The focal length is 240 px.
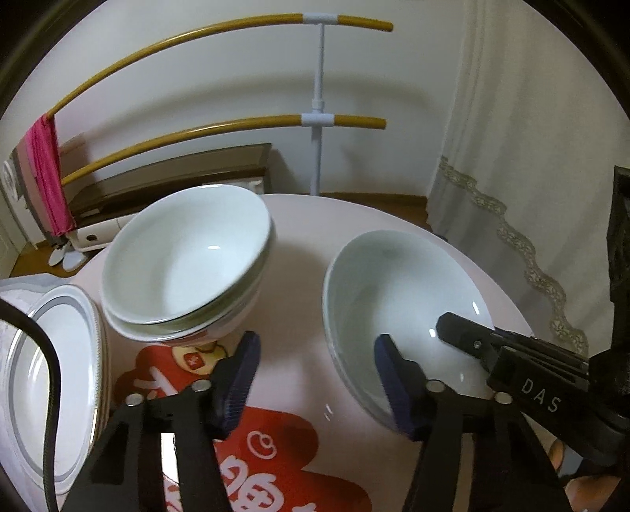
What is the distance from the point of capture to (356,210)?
314mm

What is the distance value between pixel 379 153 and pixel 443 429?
151.6cm

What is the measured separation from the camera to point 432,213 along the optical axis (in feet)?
4.332

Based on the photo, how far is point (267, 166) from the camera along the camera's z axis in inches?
40.53

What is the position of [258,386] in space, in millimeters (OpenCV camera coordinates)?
(-45, 86, 173)

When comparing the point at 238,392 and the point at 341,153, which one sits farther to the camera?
the point at 341,153

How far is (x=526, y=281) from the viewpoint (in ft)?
2.253

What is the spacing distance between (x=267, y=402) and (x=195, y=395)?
109 millimetres

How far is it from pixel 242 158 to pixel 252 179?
0.480 ft

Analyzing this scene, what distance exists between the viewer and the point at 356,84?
98.4 centimetres

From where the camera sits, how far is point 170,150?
43.99 inches

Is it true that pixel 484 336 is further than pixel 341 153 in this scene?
No

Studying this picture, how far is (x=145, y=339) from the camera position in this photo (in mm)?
108

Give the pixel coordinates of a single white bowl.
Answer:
(394, 299)

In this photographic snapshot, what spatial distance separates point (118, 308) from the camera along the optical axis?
0.112 metres

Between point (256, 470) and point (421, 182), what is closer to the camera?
point (256, 470)

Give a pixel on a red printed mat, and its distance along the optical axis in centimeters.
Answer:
[276, 445], 14.2 centimeters

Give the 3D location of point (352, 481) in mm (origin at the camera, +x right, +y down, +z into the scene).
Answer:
(25, 144, 125)

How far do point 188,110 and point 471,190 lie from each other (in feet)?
4.947
